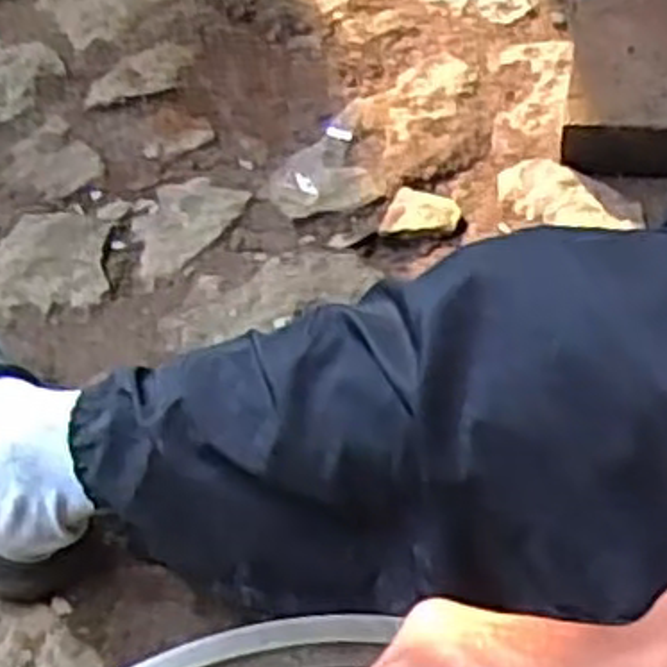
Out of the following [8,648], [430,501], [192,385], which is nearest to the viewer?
[430,501]

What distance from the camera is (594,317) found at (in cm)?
48.1

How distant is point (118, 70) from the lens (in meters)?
1.21

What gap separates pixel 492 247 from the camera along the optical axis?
53.8 centimetres

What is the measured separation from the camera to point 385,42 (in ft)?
3.88

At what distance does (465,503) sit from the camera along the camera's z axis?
0.55 meters

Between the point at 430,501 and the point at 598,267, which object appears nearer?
the point at 598,267

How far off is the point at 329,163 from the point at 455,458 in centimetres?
56.4

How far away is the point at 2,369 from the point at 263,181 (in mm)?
338

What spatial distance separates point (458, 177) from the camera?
1.04 m

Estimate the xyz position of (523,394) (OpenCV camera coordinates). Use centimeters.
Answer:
(8.5, 2.7, 50.0)

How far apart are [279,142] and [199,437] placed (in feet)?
1.69

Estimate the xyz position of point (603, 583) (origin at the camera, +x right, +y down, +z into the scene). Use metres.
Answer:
(0.126, 0.118, 0.520)

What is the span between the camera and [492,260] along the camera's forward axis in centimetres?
53.3

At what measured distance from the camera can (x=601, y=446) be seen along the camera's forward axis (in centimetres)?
48.9

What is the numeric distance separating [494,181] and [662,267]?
549 millimetres

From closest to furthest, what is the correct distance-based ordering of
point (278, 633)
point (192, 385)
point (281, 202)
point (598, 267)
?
point (278, 633)
point (598, 267)
point (192, 385)
point (281, 202)

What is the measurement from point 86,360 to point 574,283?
0.55m

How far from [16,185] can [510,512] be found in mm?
734

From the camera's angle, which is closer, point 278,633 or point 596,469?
point 278,633

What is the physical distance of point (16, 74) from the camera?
1.20m

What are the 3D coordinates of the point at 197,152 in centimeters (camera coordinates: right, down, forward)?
(-12.8, -17.2, 110.4)
